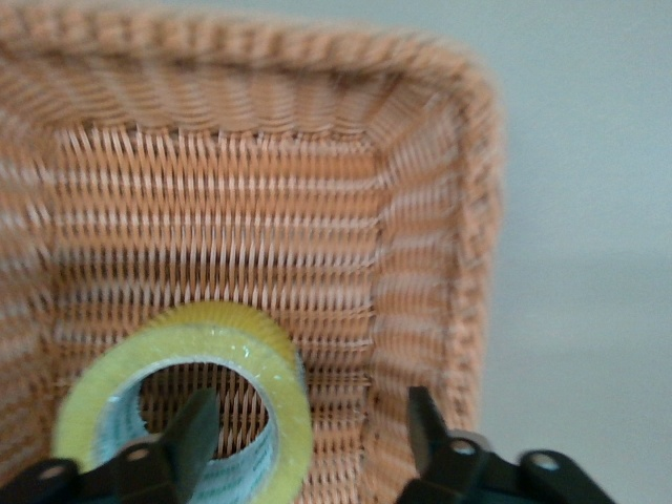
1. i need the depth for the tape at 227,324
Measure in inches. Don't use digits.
seven inches
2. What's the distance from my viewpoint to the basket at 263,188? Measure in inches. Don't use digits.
eight inches
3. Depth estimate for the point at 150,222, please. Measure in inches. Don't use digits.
eight inches
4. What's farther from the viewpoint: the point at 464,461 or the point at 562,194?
the point at 562,194
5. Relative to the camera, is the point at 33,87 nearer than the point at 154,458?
no
